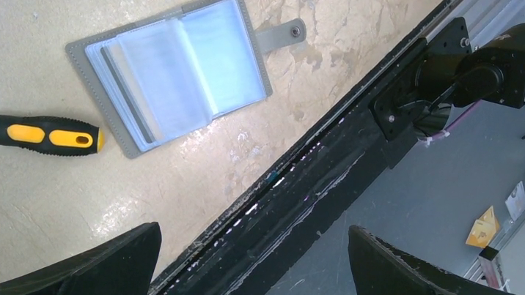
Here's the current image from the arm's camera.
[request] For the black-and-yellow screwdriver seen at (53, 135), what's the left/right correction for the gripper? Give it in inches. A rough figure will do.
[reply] left 6in
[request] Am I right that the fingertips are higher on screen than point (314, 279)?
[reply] yes
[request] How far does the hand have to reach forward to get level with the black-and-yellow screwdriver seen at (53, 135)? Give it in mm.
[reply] roughly 101mm
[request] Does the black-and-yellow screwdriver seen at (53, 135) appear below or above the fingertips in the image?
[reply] above
